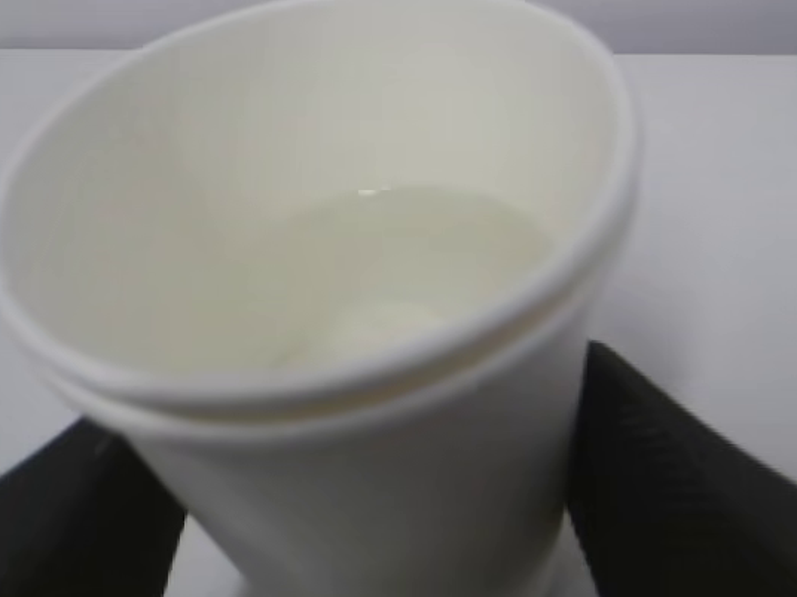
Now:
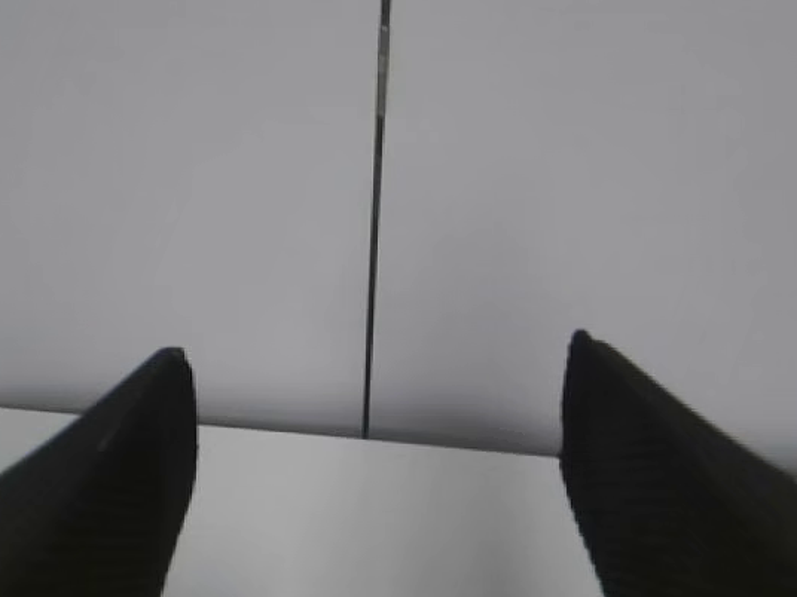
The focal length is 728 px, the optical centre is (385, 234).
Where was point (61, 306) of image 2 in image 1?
out of view
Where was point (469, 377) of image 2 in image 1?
out of view
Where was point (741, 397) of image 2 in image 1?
out of view
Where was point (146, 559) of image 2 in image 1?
on the gripper
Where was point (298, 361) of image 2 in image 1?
out of view
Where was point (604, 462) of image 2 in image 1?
on the gripper
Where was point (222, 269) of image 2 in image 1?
out of view
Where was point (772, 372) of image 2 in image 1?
out of view
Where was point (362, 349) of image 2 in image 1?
out of view
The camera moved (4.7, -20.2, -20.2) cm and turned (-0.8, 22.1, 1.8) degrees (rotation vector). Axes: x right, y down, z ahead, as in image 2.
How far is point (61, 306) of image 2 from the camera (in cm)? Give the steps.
Match in image 1: out of view, so can't triangulate
Estimated depth ~ 43.5 cm
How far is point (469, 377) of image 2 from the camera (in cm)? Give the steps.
Match in image 1: out of view, so can't triangulate
Estimated depth ~ 45.2 cm
